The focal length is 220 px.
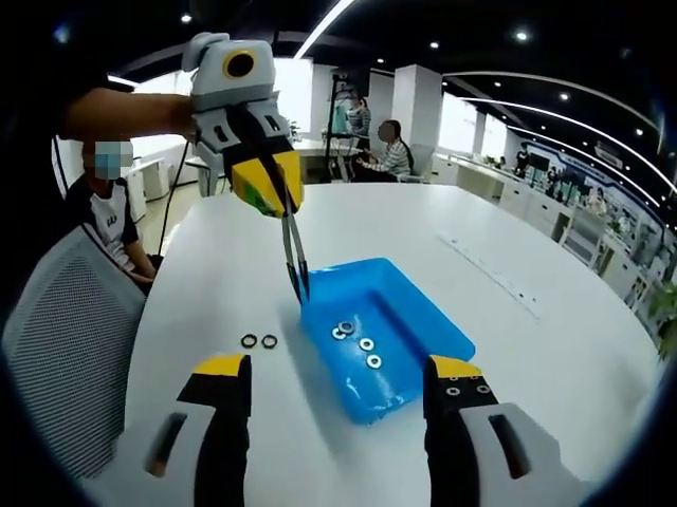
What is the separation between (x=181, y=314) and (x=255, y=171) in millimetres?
224

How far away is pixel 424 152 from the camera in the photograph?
2.088 meters

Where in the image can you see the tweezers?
(289, 238)

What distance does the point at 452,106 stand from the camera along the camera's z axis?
380.4 cm

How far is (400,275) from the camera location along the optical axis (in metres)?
0.256

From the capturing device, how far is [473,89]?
128.82 inches

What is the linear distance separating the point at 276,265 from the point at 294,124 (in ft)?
10.585

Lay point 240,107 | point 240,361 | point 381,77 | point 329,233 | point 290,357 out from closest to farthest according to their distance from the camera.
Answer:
point 240,361, point 240,107, point 290,357, point 329,233, point 381,77

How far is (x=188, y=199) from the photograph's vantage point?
2.818 meters

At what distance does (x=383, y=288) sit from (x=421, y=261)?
5.34 inches

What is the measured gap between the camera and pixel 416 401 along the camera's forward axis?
0.564 ft

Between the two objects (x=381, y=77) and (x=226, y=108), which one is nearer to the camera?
(x=226, y=108)

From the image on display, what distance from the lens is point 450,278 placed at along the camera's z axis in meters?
0.343

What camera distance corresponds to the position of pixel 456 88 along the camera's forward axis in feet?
11.478

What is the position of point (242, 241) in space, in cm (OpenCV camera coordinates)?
(-18.5, -3.4, 40.0)

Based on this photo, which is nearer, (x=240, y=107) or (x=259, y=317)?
(x=240, y=107)

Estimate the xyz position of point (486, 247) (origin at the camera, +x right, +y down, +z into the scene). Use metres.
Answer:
(0.348, -0.027, 0.450)

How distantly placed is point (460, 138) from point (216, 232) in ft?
19.079
